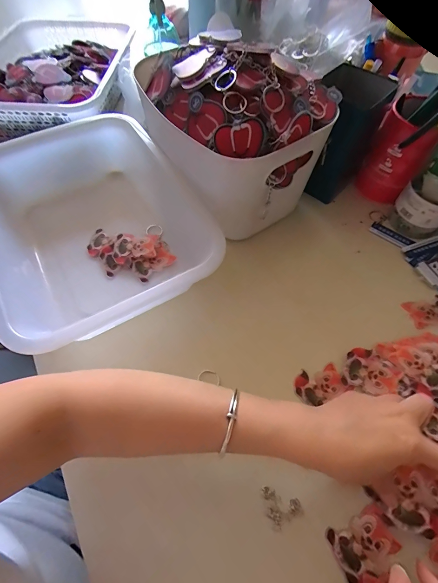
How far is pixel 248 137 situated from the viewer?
30.2 cm

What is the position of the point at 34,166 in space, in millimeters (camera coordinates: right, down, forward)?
(-292, -197, 464)

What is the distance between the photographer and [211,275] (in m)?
0.40

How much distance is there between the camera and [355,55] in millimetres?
451

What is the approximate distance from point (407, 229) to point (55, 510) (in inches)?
23.80

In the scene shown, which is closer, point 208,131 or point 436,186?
point 208,131

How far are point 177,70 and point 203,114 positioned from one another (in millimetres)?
75

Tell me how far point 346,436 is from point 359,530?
108mm

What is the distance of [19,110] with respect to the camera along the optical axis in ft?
1.50

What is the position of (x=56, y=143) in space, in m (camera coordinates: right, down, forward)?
(-0.247, -0.226, 0.447)

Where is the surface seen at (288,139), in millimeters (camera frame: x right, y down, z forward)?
(71, -156, 301)

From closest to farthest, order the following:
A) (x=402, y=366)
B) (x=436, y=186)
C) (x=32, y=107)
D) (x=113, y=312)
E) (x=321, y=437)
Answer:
(x=321, y=437)
(x=113, y=312)
(x=402, y=366)
(x=436, y=186)
(x=32, y=107)

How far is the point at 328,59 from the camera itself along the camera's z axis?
0.46 m

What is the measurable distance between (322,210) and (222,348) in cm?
26.9

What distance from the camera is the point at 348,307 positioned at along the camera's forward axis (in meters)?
0.47

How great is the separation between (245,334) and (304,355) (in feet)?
0.36

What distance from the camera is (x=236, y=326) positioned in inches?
18.07

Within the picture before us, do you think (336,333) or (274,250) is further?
(336,333)

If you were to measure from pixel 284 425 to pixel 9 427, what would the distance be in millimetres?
196

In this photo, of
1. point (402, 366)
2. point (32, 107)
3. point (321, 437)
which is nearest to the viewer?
point (321, 437)

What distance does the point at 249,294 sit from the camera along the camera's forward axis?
44.5 cm

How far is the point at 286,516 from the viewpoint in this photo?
0.27 meters

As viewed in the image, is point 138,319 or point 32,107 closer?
point 138,319
